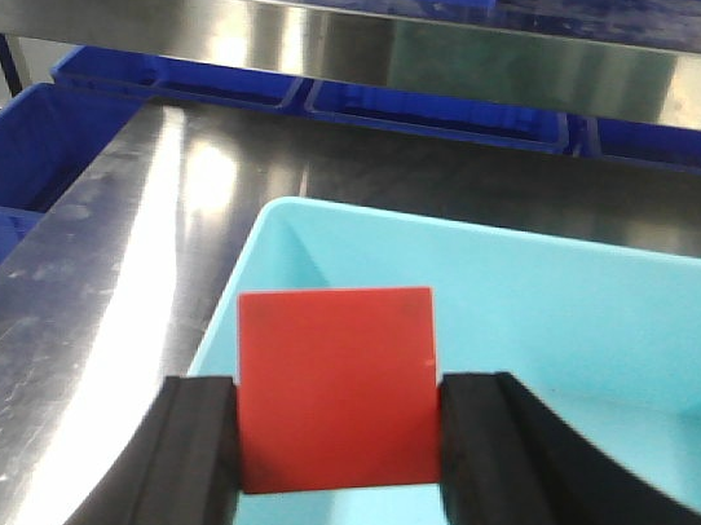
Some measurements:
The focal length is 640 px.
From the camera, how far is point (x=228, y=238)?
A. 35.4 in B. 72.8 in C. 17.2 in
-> C
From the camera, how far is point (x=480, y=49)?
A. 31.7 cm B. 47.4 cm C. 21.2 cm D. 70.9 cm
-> B
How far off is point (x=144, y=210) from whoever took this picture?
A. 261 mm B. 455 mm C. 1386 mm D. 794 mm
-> B
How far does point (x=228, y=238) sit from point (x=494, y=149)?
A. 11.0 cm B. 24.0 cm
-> B
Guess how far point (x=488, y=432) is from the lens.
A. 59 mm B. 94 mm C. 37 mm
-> B
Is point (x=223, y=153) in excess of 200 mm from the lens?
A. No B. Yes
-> B
